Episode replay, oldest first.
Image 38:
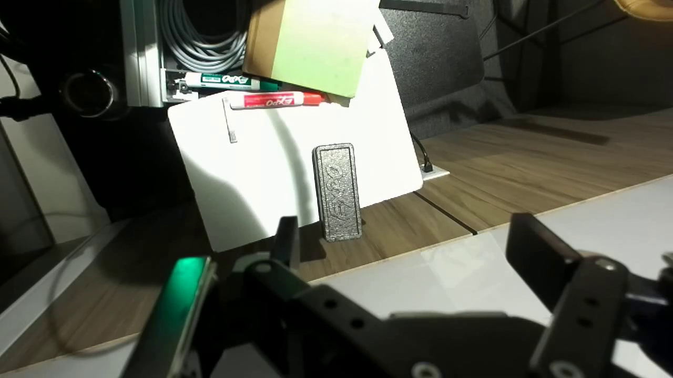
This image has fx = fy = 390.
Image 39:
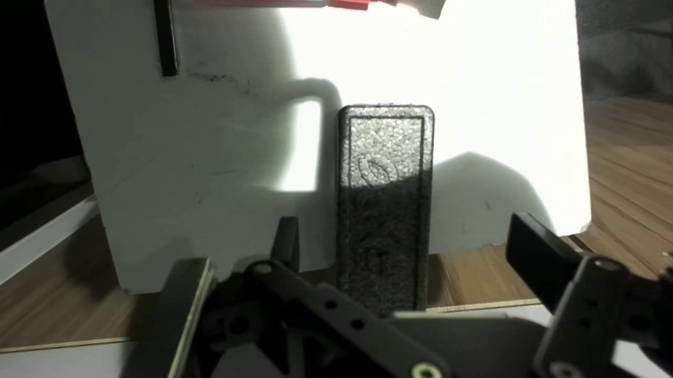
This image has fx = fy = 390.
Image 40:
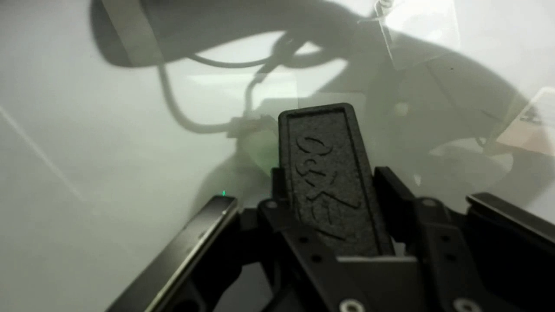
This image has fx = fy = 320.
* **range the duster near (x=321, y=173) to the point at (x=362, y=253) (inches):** 1.9
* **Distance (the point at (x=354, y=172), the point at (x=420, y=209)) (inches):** 2.0
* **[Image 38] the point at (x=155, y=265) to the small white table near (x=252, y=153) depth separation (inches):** 18.3
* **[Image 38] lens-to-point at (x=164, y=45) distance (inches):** 18.7
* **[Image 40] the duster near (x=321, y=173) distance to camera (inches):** 6.7
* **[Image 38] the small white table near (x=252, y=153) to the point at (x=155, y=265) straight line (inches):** 24.8
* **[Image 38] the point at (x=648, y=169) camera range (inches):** 32.6
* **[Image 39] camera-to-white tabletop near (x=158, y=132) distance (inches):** 9.6
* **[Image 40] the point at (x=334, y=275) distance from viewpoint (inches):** 3.0
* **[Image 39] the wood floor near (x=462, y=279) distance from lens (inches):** 18.7
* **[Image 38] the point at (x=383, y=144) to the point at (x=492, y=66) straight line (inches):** 48.3
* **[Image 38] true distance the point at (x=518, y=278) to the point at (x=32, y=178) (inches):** 61.1
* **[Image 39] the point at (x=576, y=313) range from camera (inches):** 3.5
